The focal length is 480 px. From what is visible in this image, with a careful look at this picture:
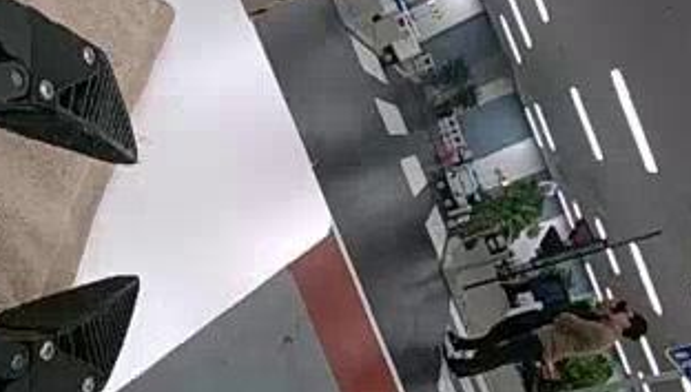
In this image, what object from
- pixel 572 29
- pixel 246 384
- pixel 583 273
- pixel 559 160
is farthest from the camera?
pixel 559 160

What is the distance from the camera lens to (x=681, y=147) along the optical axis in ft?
15.874

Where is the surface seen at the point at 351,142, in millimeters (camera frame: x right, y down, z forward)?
(39, -490, 4526)

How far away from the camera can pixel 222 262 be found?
1.229 feet

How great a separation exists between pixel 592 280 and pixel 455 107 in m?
4.088

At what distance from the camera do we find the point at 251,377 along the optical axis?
1740 millimetres

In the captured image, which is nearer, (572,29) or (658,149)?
(658,149)

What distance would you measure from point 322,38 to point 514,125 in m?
5.845

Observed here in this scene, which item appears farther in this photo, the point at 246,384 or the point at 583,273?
the point at 583,273

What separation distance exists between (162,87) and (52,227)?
0.602 ft

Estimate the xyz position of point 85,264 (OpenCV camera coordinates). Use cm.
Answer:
(-14.3, 3.8, 25.1)

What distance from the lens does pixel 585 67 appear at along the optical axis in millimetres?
6988

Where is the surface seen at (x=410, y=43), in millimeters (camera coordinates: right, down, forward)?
(1164, -2780, 9019)

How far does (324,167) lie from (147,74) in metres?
3.118

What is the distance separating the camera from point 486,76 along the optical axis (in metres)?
9.848

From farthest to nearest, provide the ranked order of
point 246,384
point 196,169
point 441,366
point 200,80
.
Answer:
1. point 441,366
2. point 246,384
3. point 200,80
4. point 196,169

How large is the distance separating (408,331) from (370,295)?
28.77 inches

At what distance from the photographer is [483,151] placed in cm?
989.3

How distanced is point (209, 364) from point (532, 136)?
9.199m

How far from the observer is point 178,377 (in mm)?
1411

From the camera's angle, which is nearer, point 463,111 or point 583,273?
point 583,273

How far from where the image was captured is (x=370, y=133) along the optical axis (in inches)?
215.98

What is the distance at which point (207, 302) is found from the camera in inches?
13.28
